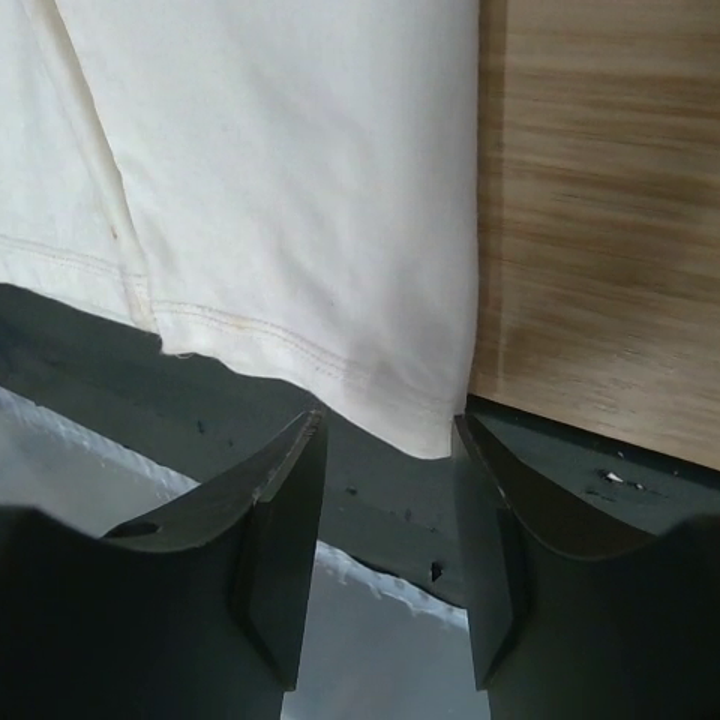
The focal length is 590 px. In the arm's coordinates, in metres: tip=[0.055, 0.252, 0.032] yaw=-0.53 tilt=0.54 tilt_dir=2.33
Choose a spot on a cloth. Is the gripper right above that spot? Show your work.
Cloth: pixel (269, 161)
Where the gripper would land: (409, 399)
Offset right in the picture ≈ -0.045 m
Offset up in the picture ≈ 0.053 m
Picture right, in the arm's axes = (cos(yaw), sin(yaw)) = (cos(-0.53), sin(-0.53)) = (0.863, -0.506)
Picture up, in the arm's axes = (-sin(yaw), cos(yaw)) = (0.506, 0.863)
Move = offset right * picture right + offset up * picture up = -0.045 * (0.863, -0.506) + 0.053 * (0.506, 0.863) = (-0.012, 0.069) m
New position = tip + move = (0.055, 0.252) + (-0.012, 0.069) = (0.043, 0.321) m
Distance to move = sqrt((-0.012)^2 + 0.069^2) = 0.070 m
Lined up (within 0.02 m)? 0.070 >= 0.02, so no
